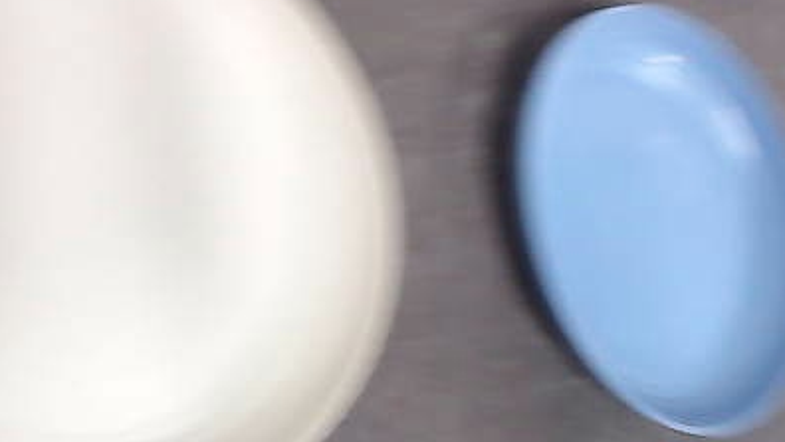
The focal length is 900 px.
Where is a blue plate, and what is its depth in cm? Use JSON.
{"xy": [665, 201], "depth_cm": 44.0}
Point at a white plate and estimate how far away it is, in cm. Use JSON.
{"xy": [70, 191], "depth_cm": 28.6}
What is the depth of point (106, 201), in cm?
29.2
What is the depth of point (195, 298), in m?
0.304
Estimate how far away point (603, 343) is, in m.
0.397
